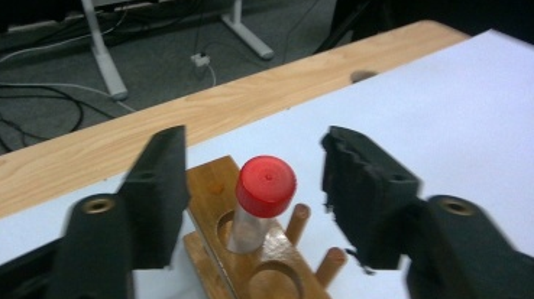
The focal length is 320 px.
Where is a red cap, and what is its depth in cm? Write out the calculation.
Location: (267, 179)
Opposite edges: (256, 216), (275, 158)
Size in the image = √((275 − 256)² + (216 − 158)²) = 61 px
Real size ≈ 2.2 cm
Distance from the camera = focal length × real size ÷ size in the image = 320 × 2.2 ÷ 61 = 11.5 cm
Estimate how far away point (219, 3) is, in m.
2.05
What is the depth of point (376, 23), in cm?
141.6
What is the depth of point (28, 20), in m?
1.70
